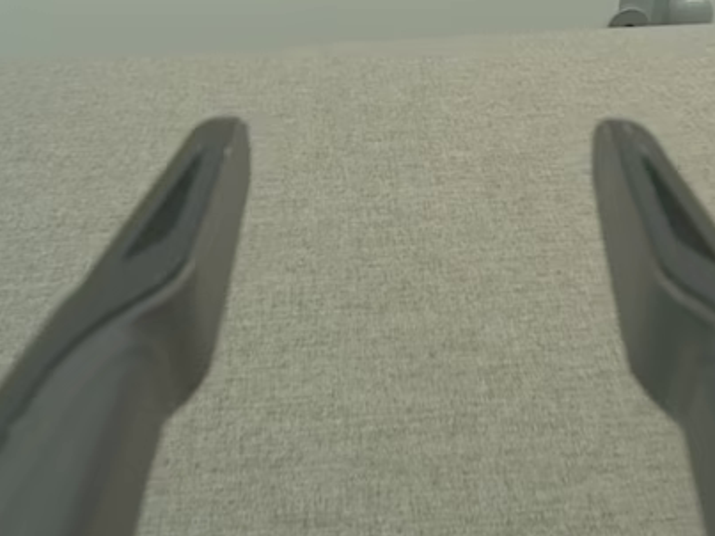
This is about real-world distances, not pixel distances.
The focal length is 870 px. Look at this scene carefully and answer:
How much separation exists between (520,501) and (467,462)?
0.016 meters

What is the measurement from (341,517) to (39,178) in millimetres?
188

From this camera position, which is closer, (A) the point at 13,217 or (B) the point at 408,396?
(B) the point at 408,396

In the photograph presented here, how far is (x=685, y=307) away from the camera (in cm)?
8.1

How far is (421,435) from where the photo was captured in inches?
9.34

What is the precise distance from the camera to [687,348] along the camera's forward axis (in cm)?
8.2

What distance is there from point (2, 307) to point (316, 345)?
10.3 cm

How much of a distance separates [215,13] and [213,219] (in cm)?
66.1

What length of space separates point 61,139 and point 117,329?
0.304 metres

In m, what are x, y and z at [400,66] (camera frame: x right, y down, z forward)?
(0.020, -0.094, 0.396)

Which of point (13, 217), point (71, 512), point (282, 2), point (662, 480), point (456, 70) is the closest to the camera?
point (71, 512)

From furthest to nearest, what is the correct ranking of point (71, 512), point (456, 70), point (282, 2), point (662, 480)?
point (282, 2)
point (456, 70)
point (662, 480)
point (71, 512)

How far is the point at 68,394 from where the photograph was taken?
0.236 ft

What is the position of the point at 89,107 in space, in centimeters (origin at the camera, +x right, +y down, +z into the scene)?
(-11.7, -7.1, 37.9)

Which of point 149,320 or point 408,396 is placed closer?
point 149,320

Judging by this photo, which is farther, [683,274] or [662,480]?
[662,480]

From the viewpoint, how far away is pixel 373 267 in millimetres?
283

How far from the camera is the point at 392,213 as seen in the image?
303 millimetres

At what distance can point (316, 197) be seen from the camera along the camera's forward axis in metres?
0.312

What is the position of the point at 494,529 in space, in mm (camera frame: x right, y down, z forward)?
(33, 61, 219)

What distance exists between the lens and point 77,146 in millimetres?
352

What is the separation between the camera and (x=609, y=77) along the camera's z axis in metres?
0.376

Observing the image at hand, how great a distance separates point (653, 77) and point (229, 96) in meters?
0.189
